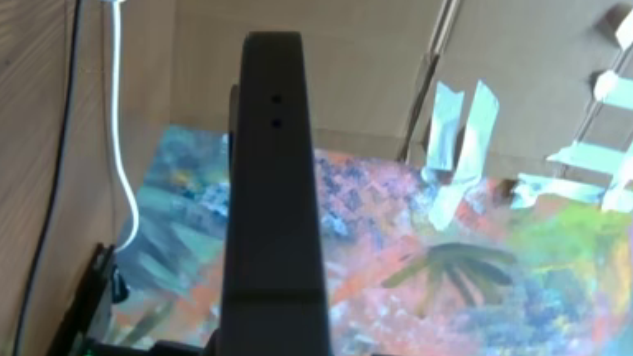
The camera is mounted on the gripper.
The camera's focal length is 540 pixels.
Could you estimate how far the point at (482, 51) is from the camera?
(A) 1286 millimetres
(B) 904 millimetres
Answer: B
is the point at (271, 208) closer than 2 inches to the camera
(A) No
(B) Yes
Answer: A
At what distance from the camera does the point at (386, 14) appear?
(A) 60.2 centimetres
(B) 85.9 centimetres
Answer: B
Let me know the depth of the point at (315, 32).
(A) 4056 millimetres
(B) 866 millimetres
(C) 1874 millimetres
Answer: B
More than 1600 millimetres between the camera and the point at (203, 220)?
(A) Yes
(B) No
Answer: B
